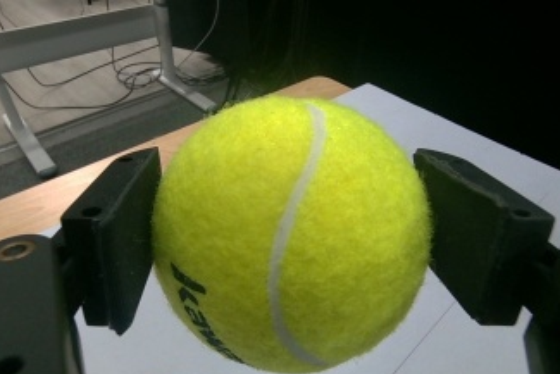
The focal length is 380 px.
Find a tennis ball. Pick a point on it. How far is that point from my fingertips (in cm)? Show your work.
Where the fingertips would meet: at (278, 190), depth ≈ 10.8 cm
Tennis ball: at (293, 228), depth ≈ 7.3 cm
Ahead = object depth - fingertip depth = 7.3 - 10.8 = -3.5 cm
Right of the fingertips ≈ 0.2 cm
Down from the fingertips ≈ 0.9 cm
Straight-line distance = sqrt(ahead^2 + right^2 + down^2) = sqrt((-3.5)^2 + 0.2^2 + 0.9^2) = 3.6 cm
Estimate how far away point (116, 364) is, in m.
0.265
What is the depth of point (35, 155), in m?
1.484
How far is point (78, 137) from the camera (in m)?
1.659
